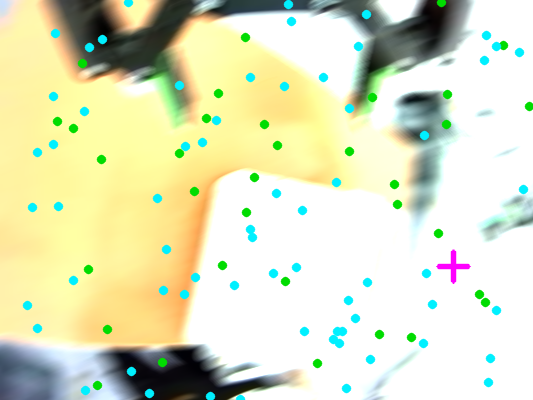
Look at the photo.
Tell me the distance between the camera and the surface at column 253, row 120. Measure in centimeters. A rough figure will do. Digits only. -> 55
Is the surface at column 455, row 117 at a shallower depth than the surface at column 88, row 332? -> No.
